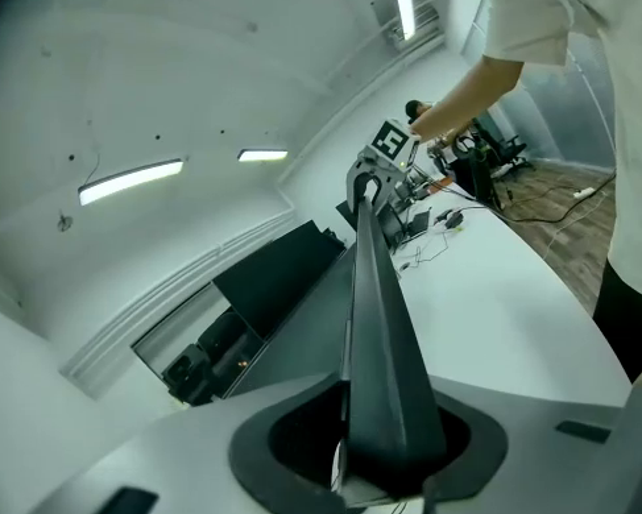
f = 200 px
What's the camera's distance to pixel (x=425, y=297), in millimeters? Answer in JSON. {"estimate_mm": 586}
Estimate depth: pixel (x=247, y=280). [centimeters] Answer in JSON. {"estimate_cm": 62.2}
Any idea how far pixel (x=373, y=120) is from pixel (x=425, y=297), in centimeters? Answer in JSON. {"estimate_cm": 428.0}
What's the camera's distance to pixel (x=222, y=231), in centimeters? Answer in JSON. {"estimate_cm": 380.7}
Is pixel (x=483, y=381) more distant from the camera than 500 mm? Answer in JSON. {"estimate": false}
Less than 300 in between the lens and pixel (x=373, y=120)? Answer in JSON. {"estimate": true}
